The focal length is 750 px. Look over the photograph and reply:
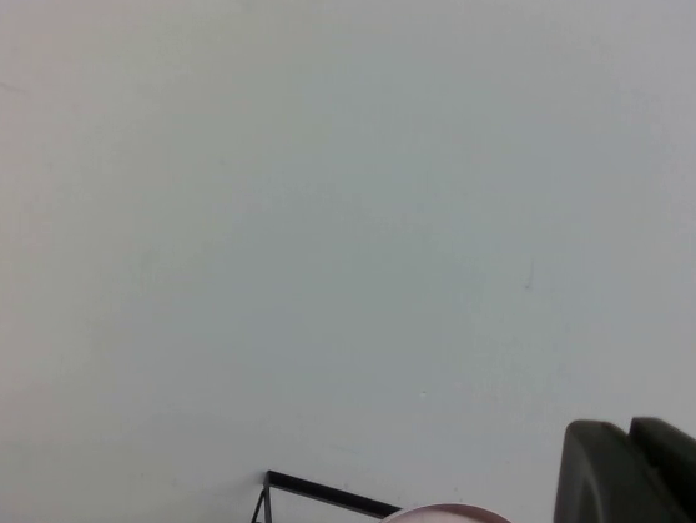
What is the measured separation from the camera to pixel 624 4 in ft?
2.09

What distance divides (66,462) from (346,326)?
0.28m

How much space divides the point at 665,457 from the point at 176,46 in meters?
0.57

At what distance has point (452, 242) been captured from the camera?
67.6 cm

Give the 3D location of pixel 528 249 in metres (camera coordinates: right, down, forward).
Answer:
(0.163, -0.011, 0.688)

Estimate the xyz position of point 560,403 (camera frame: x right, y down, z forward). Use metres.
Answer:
(0.206, 0.138, 0.736)

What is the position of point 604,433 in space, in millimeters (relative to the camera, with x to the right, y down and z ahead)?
(35, 24, 104)

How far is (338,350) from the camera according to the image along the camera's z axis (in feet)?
2.26

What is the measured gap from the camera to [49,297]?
2.093 feet

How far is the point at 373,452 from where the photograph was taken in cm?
72.2

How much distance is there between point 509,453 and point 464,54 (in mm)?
383

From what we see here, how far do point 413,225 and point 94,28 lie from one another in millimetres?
305

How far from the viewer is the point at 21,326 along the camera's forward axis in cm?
64.1

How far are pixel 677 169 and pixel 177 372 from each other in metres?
0.48

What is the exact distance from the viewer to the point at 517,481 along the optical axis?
755 millimetres

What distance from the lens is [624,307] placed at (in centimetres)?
71.7

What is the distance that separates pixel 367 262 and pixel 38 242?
279mm

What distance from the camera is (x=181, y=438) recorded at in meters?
0.69
